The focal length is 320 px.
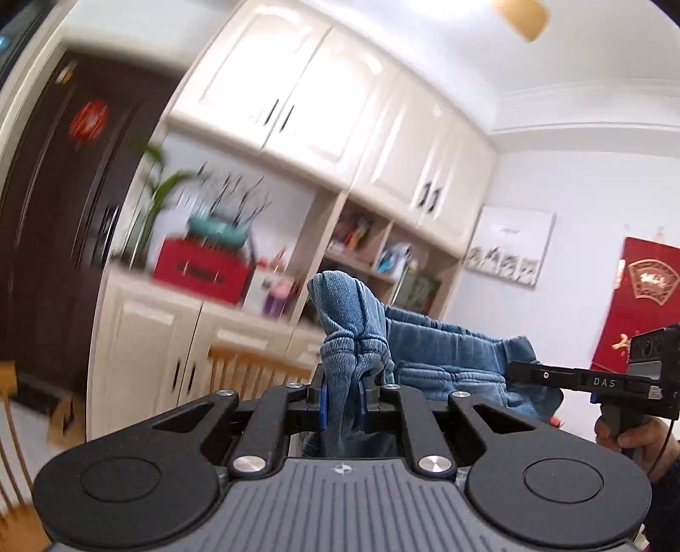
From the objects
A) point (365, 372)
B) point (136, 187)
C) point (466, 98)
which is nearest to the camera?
point (365, 372)

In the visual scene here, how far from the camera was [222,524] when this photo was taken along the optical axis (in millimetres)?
44

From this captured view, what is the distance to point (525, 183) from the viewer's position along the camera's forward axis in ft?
5.578

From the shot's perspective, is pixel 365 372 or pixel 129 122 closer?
pixel 365 372

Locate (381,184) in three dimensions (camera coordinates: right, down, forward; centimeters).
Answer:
(19.8, -58.1, 161.6)

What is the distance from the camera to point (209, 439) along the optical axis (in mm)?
73

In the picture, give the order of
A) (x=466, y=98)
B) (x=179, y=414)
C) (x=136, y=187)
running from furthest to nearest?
1. (x=466, y=98)
2. (x=136, y=187)
3. (x=179, y=414)

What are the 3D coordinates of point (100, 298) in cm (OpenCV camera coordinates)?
(-116.0, 2.7, 116.8)

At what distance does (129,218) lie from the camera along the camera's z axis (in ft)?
4.363

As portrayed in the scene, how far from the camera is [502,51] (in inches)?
55.06

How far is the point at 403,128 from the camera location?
1603mm

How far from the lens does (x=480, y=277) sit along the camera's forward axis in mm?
1855

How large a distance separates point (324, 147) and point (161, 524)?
1.599 meters

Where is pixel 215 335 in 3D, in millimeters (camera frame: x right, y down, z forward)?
(-610, 202, 1398)

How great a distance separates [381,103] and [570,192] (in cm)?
120.5

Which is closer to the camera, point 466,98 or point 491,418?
point 491,418

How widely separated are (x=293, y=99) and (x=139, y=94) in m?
1.010

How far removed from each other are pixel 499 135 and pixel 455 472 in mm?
2293

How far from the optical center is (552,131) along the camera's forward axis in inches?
56.16

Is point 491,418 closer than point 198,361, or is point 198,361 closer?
point 491,418

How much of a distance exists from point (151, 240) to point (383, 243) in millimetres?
1246

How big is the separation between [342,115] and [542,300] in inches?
56.64

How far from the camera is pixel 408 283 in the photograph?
189.7 cm
